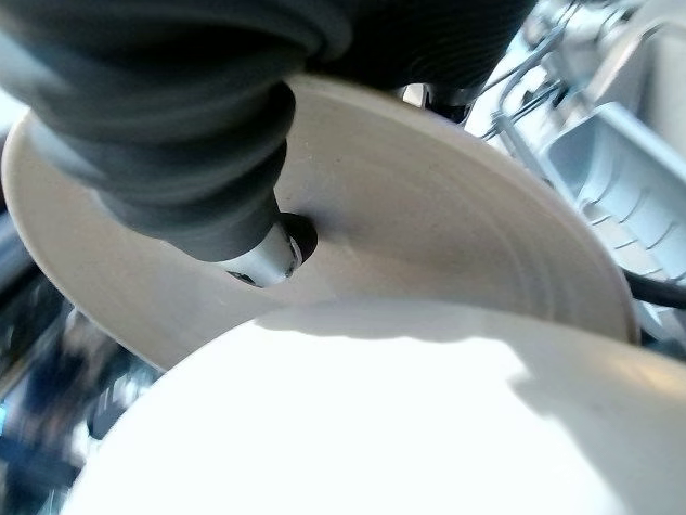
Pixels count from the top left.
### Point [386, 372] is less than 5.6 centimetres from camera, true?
Nope

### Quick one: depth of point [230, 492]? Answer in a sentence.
Measured from the camera, point [230, 492] is 7.2 centimetres away.

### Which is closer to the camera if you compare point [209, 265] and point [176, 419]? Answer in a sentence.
In the comparison between point [209, 265] and point [176, 419], the closer to the camera is point [176, 419].

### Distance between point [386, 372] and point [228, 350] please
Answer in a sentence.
The direct distance between point [386, 372] and point [228, 350] works out to 5.2 centimetres.

